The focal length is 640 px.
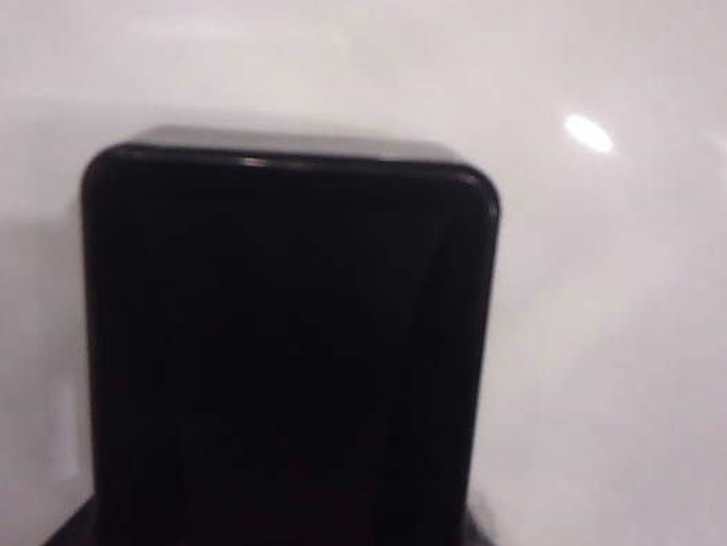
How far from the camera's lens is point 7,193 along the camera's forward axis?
0.320 ft

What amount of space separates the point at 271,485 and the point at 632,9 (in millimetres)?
94

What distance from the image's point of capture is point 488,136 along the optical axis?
10.8 cm

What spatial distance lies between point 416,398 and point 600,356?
60mm

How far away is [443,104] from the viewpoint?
106 mm

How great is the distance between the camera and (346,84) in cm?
10.2

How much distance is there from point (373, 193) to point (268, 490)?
3.9 centimetres

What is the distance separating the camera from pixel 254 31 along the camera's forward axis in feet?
0.318

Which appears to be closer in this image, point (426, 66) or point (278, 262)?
point (278, 262)

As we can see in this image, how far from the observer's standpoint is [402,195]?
7.2 cm

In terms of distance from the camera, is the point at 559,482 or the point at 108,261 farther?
the point at 559,482

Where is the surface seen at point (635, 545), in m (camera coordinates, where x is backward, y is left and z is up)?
(-0.139, -0.058, -0.058)

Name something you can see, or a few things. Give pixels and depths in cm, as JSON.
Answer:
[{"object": "black eraser", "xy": [289, 366], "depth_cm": 7.6}]

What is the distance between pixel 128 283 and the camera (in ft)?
0.234

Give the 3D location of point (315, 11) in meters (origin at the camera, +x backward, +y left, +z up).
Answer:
(-0.098, 0.007, 0.040)

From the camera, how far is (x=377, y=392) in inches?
3.05

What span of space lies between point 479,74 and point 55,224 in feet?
0.239

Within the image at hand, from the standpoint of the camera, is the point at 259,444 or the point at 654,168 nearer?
the point at 259,444
